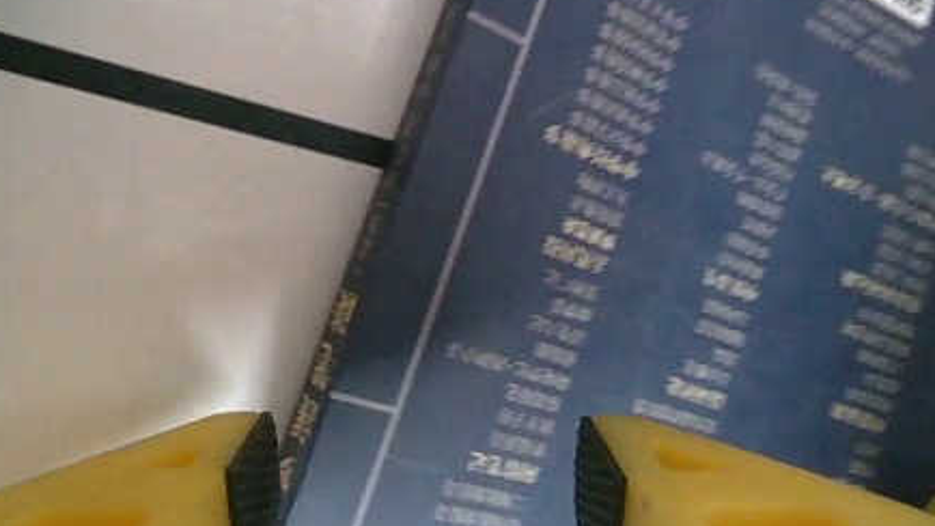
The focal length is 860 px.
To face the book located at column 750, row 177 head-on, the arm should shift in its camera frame up.
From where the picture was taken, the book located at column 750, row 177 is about 12.6 cm away.
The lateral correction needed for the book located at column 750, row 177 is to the right.
